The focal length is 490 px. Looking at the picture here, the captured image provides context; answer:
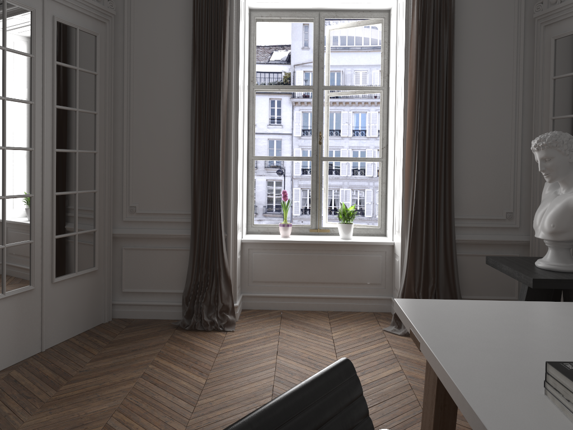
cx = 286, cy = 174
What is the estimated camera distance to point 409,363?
140 inches

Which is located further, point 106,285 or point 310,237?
point 310,237

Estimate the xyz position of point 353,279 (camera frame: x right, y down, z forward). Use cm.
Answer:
(65, 102, 482)

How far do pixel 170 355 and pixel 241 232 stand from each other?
57.5 inches

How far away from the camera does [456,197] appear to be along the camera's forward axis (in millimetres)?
4438

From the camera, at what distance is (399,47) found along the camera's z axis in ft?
15.2

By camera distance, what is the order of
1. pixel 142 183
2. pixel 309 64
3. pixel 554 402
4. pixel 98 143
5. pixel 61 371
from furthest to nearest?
pixel 309 64
pixel 142 183
pixel 98 143
pixel 61 371
pixel 554 402

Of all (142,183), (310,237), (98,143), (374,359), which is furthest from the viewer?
(310,237)

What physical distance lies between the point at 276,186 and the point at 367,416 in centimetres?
678

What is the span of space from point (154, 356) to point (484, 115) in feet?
11.2

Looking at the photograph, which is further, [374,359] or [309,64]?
[309,64]

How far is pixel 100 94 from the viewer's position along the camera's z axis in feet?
14.0

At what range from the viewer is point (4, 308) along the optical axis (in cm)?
336

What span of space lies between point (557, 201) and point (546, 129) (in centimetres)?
118

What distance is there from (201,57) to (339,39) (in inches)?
160

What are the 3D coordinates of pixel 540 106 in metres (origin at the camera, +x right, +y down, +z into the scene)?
(2.18, -0.58, 4.24)

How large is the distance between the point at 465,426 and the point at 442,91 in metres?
2.65

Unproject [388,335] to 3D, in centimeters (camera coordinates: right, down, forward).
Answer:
(85, 135, 415)

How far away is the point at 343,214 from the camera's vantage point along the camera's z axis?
16.1ft

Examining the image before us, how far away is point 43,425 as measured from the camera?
266 centimetres

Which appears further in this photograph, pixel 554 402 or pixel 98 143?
pixel 98 143

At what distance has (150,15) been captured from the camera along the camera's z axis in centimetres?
447

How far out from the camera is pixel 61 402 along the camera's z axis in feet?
9.57
